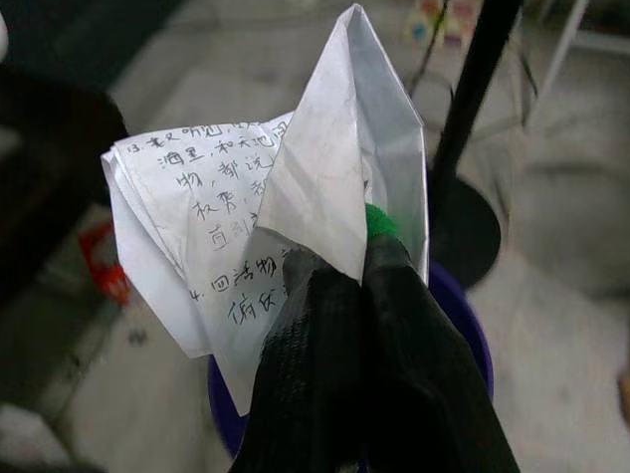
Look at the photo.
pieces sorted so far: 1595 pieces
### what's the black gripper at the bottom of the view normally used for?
it's used for grabbing and holding things.

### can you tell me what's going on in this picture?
a black gripper is holding folded white paper, some of it with handwritten chinese characters, above a round purple object on a grey floor.

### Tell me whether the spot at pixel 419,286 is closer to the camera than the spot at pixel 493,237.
yes

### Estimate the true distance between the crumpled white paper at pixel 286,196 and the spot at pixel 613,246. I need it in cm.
89.9 centimeters

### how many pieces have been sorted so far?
1595 pieces

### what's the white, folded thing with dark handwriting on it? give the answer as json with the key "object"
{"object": "sheet of paper"}

